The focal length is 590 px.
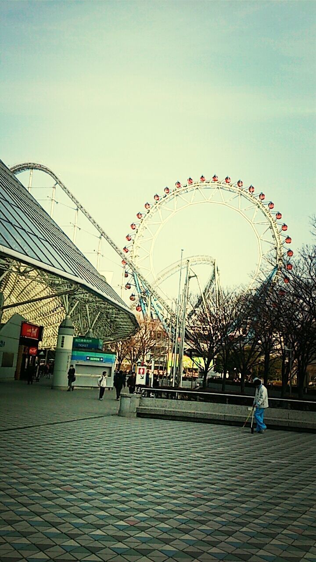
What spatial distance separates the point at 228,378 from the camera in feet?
245

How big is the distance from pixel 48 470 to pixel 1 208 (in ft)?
50.2

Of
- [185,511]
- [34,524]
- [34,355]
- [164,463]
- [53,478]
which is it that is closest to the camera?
[34,524]

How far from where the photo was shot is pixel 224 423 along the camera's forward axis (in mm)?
19922

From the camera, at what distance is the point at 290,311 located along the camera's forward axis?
33.0 m

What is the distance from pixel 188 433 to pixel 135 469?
22.1 feet

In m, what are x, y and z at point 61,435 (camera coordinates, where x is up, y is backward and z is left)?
(-3.56, -13.56, 2.23)

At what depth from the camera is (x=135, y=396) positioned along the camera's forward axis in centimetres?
2014

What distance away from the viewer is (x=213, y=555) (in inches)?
217

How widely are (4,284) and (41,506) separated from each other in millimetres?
33758

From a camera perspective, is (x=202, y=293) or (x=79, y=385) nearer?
(x=79, y=385)

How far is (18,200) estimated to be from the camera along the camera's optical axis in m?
28.3

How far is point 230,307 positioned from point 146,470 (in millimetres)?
41880

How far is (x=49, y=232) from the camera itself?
29891 millimetres

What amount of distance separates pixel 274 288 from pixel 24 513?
31740mm

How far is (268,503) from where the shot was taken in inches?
316

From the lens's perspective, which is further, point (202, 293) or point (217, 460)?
point (202, 293)

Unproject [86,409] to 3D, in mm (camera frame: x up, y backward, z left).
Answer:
(-4814, -22109, 2691)

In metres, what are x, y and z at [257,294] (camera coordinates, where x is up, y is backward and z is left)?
(-0.97, -42.75, -7.21)

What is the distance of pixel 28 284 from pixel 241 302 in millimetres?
17247

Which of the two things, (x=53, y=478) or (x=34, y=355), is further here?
(x=34, y=355)

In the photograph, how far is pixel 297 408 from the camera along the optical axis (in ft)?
68.2

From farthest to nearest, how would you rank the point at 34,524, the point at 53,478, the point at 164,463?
the point at 164,463 → the point at 53,478 → the point at 34,524
